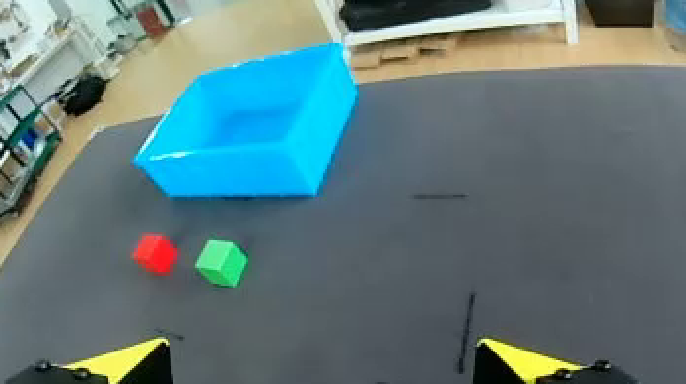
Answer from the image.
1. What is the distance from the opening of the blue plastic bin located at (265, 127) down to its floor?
About 73 millimetres
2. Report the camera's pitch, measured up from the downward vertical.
About 48°
